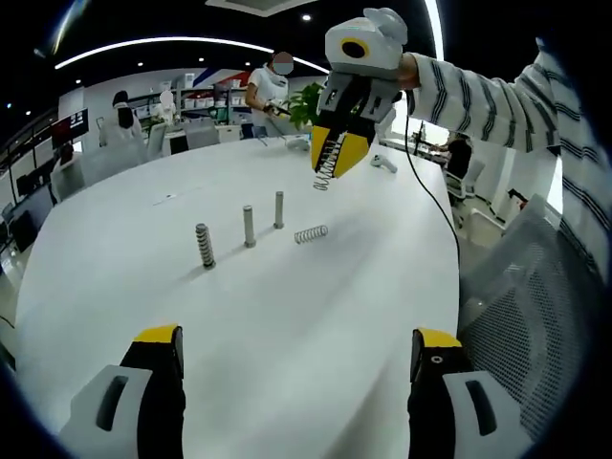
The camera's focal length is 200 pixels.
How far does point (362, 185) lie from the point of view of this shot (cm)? 53.9 cm.
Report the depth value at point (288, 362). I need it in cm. I'd estimate 14.8 cm.
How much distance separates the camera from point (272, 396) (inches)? 4.8 in from the camera.
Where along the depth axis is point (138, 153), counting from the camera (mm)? It's roughly 831 mm from the lens.
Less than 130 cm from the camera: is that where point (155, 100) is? No.
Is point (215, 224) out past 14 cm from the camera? Yes.
